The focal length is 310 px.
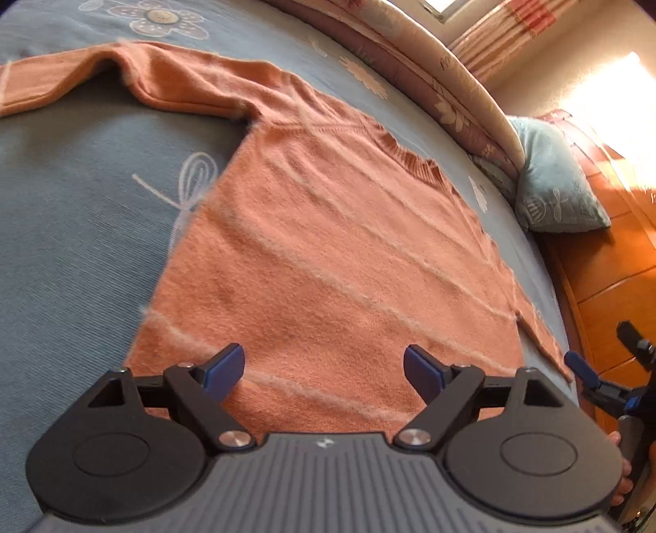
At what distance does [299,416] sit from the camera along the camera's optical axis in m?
0.162

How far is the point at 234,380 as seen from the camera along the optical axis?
0.129 metres

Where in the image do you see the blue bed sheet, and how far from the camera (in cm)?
(82, 246), 12.9 cm

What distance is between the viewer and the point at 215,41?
0.315m

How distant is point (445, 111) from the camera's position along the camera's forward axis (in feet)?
2.695

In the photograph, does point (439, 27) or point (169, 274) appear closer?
point (169, 274)

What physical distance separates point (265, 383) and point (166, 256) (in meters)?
0.092

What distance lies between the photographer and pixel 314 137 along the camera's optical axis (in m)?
0.309

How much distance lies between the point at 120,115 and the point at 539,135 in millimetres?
1380

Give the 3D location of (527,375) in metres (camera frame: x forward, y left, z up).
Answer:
(0.078, -0.064, -0.032)

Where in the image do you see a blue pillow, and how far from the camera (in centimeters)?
(561, 176), 82.7 centimeters

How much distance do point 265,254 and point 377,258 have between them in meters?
0.118

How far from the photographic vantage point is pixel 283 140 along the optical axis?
27.8 cm

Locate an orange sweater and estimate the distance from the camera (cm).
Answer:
[328, 230], 25.7 cm

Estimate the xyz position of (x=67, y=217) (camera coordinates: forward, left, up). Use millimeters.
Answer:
(128, 149, 34)

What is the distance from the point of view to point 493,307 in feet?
1.287

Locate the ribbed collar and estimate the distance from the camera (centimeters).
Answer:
(410, 156), 44.5 centimeters

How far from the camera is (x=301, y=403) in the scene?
0.166 metres

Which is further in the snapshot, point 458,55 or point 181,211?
point 458,55

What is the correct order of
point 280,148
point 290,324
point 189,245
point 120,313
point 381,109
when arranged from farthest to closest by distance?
point 381,109 > point 280,148 > point 290,324 > point 189,245 > point 120,313

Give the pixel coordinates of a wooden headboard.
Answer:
(607, 279)

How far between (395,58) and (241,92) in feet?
2.282
